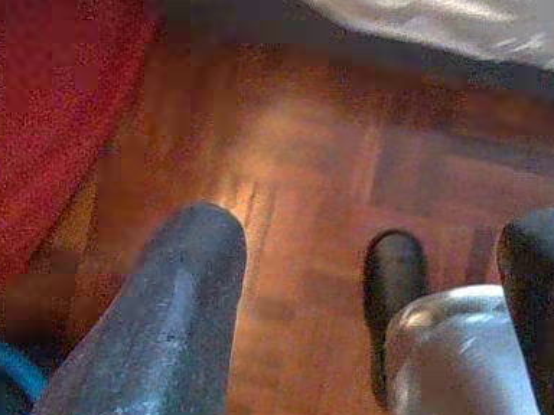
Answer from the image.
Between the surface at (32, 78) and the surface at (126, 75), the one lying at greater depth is the surface at (126, 75).
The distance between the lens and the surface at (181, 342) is 6 cm.
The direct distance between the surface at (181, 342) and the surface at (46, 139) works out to 54 cm.
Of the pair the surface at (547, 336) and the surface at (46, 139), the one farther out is the surface at (46, 139).
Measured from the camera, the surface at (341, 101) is 64 cm away.
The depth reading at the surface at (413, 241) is 63 cm.
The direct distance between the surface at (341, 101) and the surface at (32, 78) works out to 30 cm.
